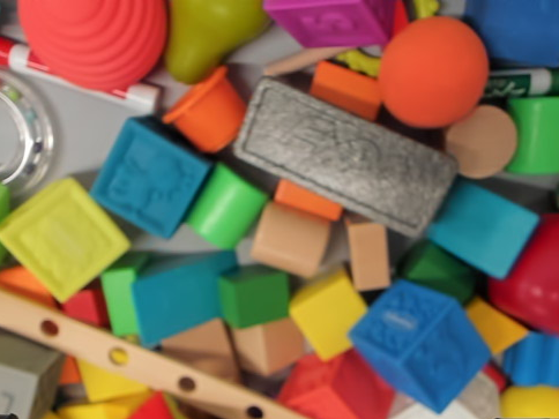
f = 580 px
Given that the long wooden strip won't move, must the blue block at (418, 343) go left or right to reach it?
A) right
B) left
B

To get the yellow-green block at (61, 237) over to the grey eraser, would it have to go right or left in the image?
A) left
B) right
B

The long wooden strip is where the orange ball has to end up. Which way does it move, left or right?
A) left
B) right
A

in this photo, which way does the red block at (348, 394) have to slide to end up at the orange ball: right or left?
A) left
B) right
B

